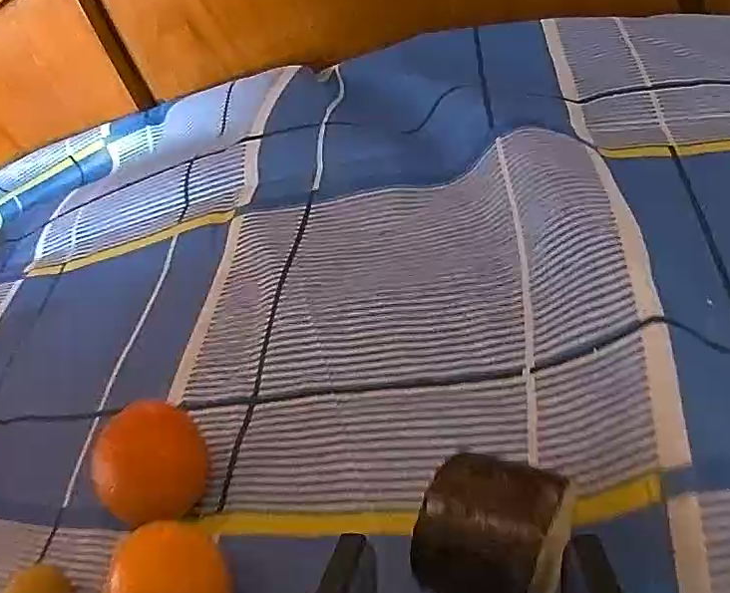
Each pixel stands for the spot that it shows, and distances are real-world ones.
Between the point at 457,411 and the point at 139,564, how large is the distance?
0.099 m

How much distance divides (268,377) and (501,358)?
0.269ft

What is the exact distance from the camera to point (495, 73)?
299mm

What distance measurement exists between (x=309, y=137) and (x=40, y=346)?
17.6cm

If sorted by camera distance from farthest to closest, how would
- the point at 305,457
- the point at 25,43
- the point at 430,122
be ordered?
the point at 25,43 > the point at 430,122 > the point at 305,457

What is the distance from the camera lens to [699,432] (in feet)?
0.412

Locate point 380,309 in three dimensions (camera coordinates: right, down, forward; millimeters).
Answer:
(5, 5, 216)

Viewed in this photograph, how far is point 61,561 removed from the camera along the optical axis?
0.186 metres

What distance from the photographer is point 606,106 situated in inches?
10.14

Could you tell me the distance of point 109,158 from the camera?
1.478ft

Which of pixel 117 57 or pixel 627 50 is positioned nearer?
pixel 627 50

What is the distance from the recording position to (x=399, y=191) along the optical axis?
10.33 inches

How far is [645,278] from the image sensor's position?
0.532 feet

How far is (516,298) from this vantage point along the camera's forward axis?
195mm

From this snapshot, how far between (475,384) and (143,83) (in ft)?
1.241

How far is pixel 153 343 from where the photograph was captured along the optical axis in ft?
0.835

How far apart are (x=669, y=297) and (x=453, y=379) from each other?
0.226ft

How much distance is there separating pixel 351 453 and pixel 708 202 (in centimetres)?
15.6

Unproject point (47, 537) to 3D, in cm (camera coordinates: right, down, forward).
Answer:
(-12.4, 8.4, 19.7)

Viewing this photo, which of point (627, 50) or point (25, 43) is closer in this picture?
point (627, 50)

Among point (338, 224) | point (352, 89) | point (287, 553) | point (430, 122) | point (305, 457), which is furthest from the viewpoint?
point (352, 89)

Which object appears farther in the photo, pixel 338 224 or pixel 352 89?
pixel 352 89

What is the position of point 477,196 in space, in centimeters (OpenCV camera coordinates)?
(4.3, -4.0, 23.6)
